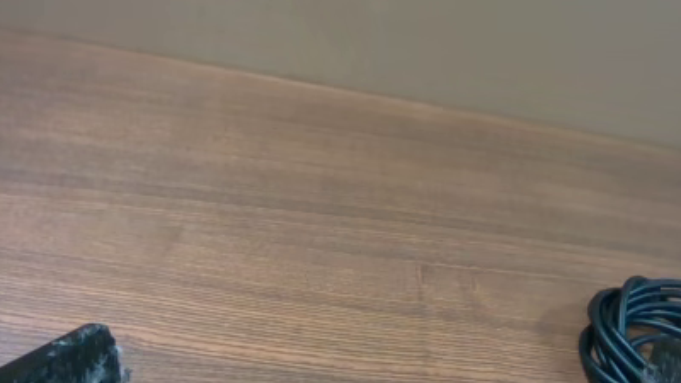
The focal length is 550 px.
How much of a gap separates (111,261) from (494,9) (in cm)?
43.8

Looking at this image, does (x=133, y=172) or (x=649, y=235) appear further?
(x=649, y=235)

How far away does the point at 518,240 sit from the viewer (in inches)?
16.85

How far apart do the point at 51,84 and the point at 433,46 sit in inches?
14.70

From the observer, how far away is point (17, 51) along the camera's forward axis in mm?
559

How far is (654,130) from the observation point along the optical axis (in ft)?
2.070

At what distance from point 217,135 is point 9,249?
190 mm

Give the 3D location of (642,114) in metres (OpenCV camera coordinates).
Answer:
(0.358, -0.091, 0.620)

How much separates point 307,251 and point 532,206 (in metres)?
0.215

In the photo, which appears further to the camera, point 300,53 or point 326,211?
point 300,53

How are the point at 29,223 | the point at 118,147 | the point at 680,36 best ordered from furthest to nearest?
the point at 680,36, the point at 118,147, the point at 29,223

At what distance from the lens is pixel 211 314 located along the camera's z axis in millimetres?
323

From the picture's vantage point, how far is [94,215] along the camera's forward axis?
14.85 inches

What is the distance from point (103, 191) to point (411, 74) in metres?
0.348

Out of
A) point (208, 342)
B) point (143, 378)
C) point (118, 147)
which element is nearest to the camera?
point (143, 378)

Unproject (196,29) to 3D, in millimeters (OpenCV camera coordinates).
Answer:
(-152, -173, 596)

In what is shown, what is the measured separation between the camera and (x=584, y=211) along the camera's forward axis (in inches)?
18.96

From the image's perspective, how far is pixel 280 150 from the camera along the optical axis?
1.587ft

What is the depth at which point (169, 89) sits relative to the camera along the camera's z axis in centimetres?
54.4

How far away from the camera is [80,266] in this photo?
1.110 ft

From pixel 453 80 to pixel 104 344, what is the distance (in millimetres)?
563

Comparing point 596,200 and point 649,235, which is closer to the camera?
point 649,235

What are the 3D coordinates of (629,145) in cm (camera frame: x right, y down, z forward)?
(34.1, -5.4, 62.2)
